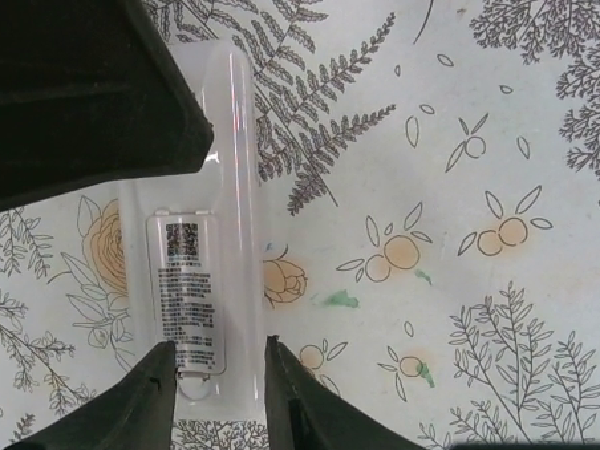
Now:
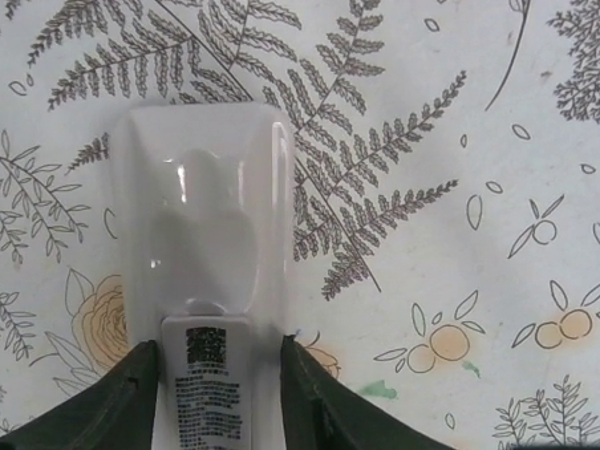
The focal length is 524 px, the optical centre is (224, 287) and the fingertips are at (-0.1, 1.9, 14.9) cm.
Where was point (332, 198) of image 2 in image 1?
[292, 125]
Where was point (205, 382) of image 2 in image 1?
[182, 274]
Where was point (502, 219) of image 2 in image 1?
[436, 137]
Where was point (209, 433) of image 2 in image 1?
[187, 323]
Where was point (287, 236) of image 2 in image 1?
[252, 153]
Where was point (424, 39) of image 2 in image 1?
out of view
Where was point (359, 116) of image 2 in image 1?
[310, 54]
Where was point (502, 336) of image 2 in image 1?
[448, 245]
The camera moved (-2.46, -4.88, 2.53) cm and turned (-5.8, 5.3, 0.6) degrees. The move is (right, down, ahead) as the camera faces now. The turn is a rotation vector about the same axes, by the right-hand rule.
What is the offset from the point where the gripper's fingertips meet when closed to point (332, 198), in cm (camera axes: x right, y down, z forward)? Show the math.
Same point in image 1: (292, 125)
Lens distortion: small
With the camera's turn undone = (292, 125) rotated by (5.8, -5.3, -0.6) degrees = (243, 66)
Shift in y = 66 - 198 = -132 px
Pixels from centre = 66 - 287 = -221 px
Depth = (focal length * move down - pixels from centre * move ahead) / shift = (524 * (-4.88) - (-221) * 2.53) / (-132) = (-2557.12 - (-559.13)) / (-132) = -1997.99 / (-132) = 15.1 cm
Right of the camera = (x - centre x) * depth / focal length = (332 - 224) * 15.1 / 524 = 3.1 cm
Down from the camera = (y - centre y) * depth / focal length = (198 - 287) * 15.1 / 524 = -2.6 cm
Offset = (right, down, depth) - fingertips = (3.1, -2.6, 15.1) - (-0.1, 1.9, 14.9) = (3.2, -4.5, 0.2) cm
Between the fingers? no
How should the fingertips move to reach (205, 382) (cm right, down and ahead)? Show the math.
Same point in image 1: (182, 274)
Lens distortion: small
With the camera's turn undone = (182, 274) rotated by (5.8, -5.3, -0.6) degrees = (132, 221)
Shift in y = 221 - 382 = -161 px
Pixels from centre = 221 - 287 = -66 px
Depth = (focal length * move down - pixels from centre * move ahead) / shift = (524 * (-4.88) - (-66) * 2.53) / (-161) = (-2557.12 - (-166.98)) / (-161) = -2390.14 / (-161) = 14.8 cm
Right of the camera = (x - centre x) * depth / focal length = (205 - 224) * 14.8 / 524 = -0.5 cm
Down from the camera = (y - centre y) * depth / focal length = (382 - 287) * 14.8 / 524 = 2.7 cm
Offset = (right, down, depth) - fingertips = (-0.5, 2.7, 14.8) - (-0.1, 1.9, 14.9) = (-0.4, 0.8, -0.1) cm
Between the fingers? yes
